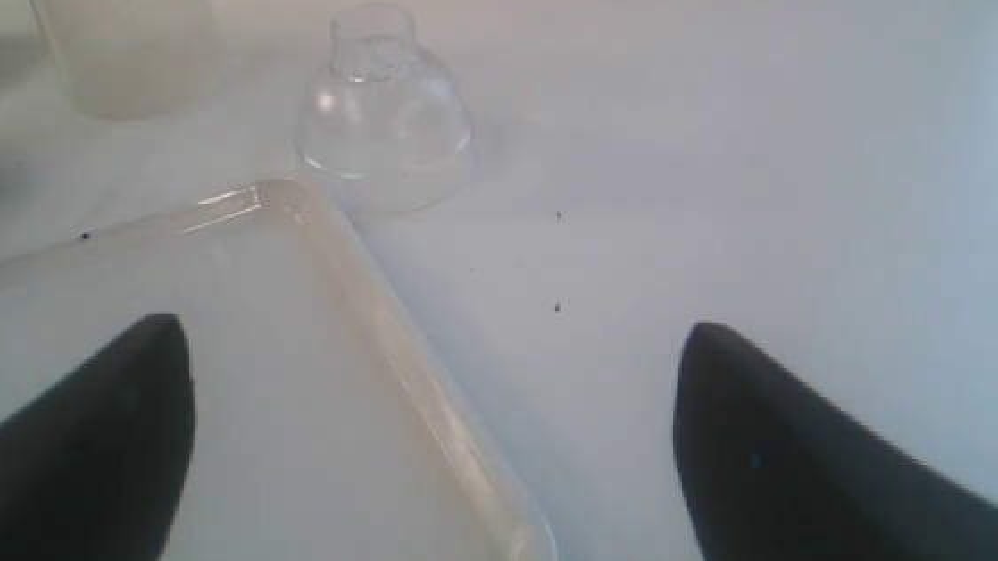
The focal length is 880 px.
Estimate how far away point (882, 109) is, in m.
0.44
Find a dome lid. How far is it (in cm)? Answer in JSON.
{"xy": [384, 120], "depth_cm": 39.2}
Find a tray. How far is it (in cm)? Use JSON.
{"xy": [452, 435], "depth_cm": 29.6}
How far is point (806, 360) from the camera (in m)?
0.32
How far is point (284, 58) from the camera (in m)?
0.53
